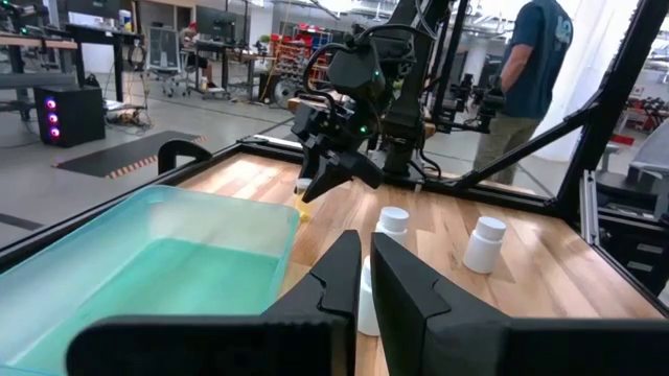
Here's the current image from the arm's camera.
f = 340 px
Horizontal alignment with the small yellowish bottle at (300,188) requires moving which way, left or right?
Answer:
left
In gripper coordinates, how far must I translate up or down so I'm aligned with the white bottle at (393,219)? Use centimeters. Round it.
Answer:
10 down
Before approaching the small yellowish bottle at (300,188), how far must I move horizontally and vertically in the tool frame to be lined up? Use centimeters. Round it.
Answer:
7 left, then 12 down
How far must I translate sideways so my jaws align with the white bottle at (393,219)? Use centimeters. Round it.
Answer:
5 right
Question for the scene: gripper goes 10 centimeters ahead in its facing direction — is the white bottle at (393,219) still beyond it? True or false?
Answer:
true
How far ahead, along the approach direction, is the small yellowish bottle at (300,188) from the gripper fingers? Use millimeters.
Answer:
395
